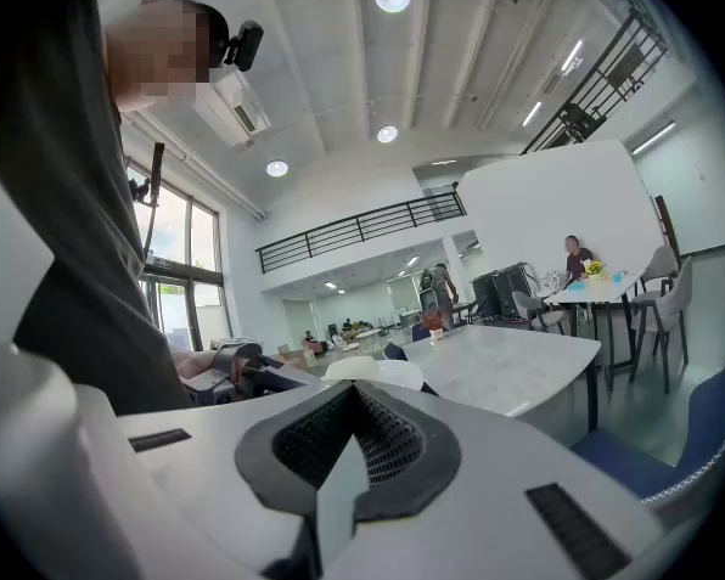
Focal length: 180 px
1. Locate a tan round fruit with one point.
Not found
